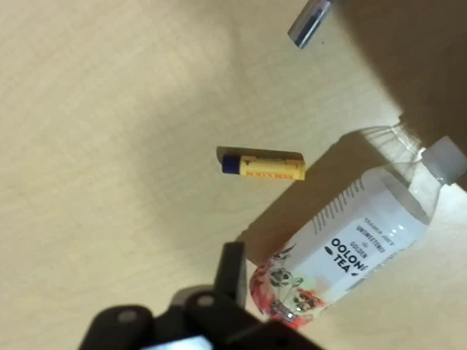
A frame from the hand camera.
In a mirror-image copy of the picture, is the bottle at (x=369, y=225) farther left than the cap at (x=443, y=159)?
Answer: No.
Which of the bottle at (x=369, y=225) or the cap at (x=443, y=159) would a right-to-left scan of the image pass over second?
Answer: The bottle.
